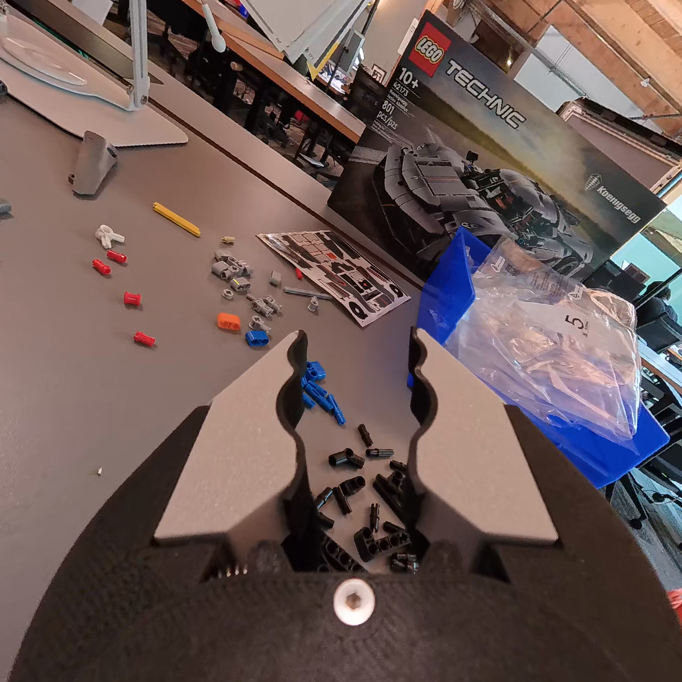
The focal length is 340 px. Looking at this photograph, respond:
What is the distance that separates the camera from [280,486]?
0.227 feet

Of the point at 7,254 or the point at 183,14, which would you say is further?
the point at 183,14

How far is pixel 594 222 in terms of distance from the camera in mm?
450

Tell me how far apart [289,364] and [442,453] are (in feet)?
0.179

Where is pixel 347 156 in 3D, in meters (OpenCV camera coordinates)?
(0.075, -1.568, 3.073)

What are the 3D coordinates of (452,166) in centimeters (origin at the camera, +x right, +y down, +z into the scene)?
(15.8, -24.1, 49.0)

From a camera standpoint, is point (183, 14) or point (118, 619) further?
point (183, 14)

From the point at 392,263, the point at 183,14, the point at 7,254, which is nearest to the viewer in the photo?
the point at 7,254

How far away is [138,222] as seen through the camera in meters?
0.285

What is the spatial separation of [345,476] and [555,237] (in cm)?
45.8

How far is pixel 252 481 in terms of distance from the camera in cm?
7.0

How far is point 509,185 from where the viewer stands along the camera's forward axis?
471 millimetres

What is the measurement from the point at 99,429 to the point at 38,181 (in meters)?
0.207

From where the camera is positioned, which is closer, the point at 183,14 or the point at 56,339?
the point at 56,339

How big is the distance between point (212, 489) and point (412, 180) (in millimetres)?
537

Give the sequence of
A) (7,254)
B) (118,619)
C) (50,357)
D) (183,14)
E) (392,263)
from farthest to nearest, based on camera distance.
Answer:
(183,14)
(392,263)
(7,254)
(50,357)
(118,619)

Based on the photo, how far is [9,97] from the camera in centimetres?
31.8

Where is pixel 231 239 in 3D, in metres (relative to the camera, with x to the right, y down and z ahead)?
(-0.100, -0.092, 0.331)

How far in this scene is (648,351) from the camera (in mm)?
2400

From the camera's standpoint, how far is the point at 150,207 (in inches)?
12.13

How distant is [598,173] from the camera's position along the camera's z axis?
0.431 meters

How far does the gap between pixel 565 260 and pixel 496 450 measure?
511mm

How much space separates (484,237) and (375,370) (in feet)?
1.059
